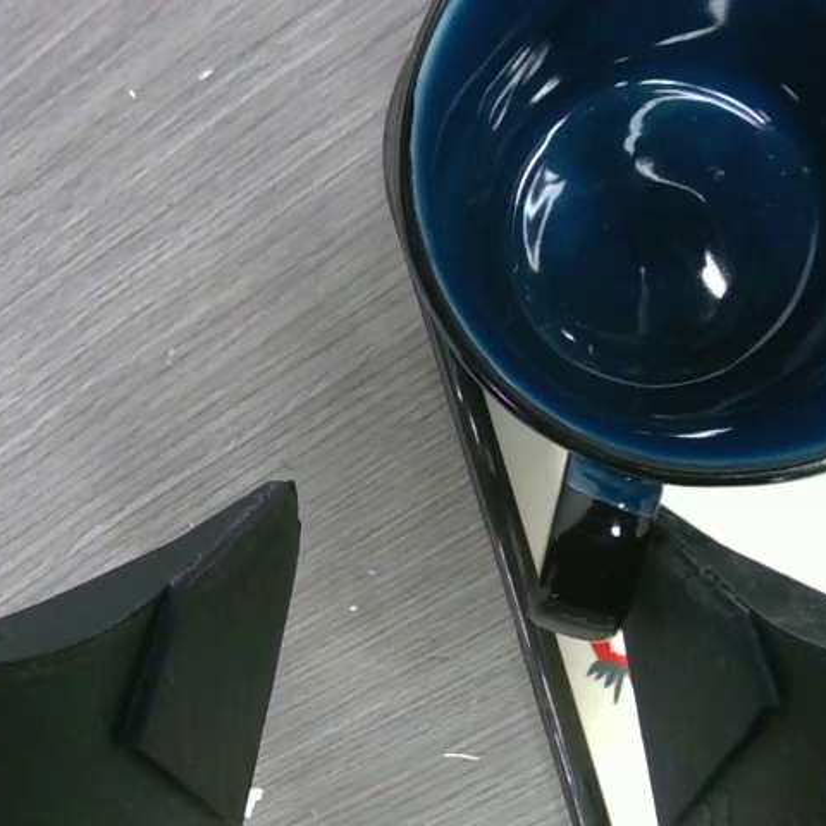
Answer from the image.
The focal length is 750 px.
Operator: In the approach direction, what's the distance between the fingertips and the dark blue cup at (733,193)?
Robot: 2.2in
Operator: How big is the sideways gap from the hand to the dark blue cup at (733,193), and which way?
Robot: 2.4in to the right
